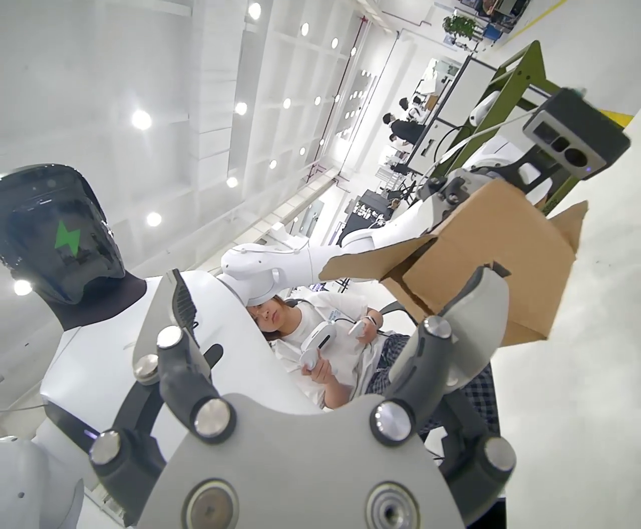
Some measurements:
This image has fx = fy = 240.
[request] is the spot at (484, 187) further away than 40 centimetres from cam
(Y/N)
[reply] N
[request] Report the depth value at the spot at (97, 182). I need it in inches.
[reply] It's about 124.5 inches away.
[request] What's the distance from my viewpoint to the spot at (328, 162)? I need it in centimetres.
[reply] Looks like 709.3 centimetres.
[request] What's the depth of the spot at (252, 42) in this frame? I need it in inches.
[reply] Close to 155.0 inches.
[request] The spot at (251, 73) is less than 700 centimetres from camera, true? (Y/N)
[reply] Y
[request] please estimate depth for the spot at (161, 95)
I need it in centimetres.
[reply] 327.5 centimetres or so.
